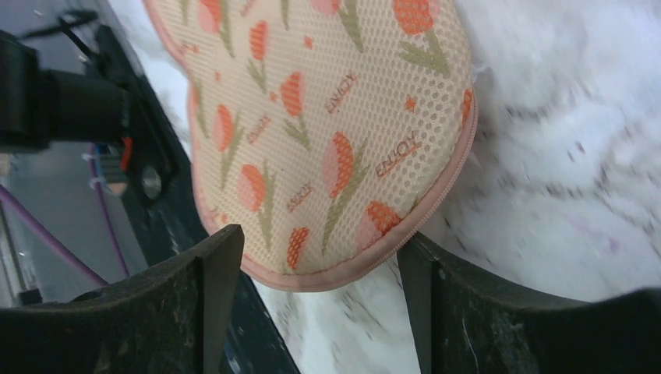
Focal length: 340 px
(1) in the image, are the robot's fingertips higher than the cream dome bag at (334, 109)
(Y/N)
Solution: N
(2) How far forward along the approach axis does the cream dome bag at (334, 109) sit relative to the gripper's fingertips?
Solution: ~5.0 cm
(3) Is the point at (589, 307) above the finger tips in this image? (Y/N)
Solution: N
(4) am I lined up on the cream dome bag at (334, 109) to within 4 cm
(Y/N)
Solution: Y
